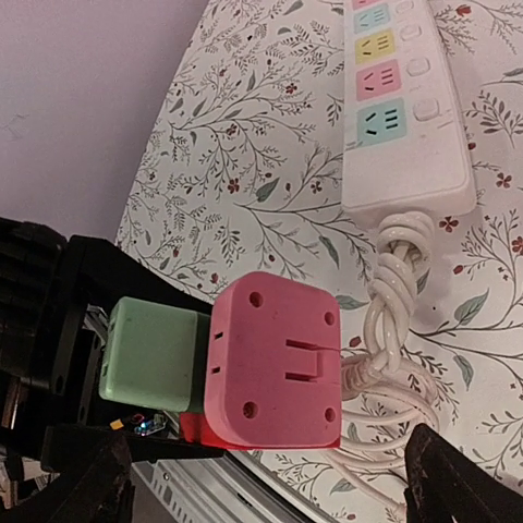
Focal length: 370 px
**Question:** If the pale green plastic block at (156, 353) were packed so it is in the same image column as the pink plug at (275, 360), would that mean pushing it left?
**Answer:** no

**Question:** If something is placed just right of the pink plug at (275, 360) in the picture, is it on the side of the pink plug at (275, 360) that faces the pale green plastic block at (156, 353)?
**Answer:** no

